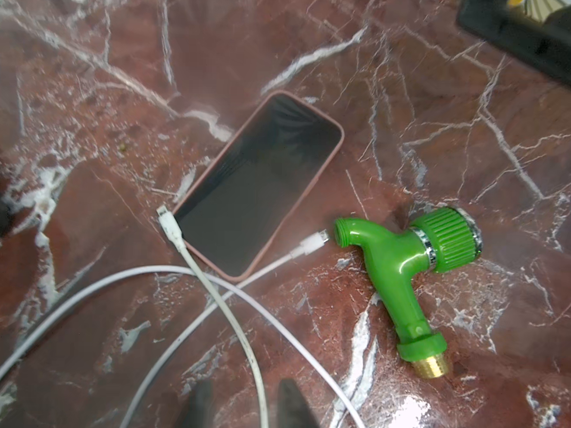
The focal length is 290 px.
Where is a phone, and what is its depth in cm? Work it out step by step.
Pixel: (236, 205)
Endpoints: (200, 257), (309, 105)
Apparent span = √((309 - 200)² + (257 - 105)²) = 187 px
Actual span ≈ 15.1 cm
Depth = focal length · actual span / apparent span = 290 · 15.1 / 187 = 23.4 cm
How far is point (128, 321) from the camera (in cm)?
20.8
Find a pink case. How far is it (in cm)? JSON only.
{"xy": [233, 279], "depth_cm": 20.6}
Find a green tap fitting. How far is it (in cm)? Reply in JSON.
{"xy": [440, 243], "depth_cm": 18.5}
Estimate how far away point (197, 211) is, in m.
0.223
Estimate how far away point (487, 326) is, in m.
0.201
